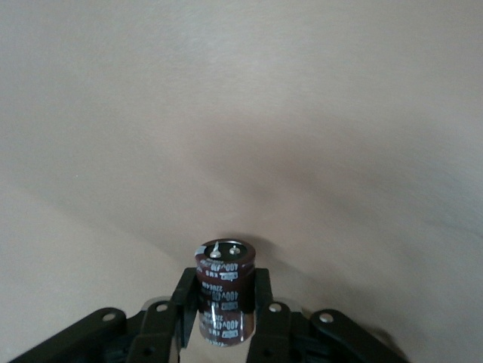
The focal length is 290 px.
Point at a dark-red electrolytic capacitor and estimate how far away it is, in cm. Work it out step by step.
Location: (223, 302)
Edges: (225, 239), (225, 345)
Size in pixels = 345 - 239 = 106 px
Actual size ~ 5.2 cm
Distance from the camera = focal length * actual size / size in pixels = 290 * 5.2 / 106 = 14.2 cm
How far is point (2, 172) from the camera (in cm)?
19.8
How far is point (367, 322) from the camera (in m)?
0.172
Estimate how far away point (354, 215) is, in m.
0.158
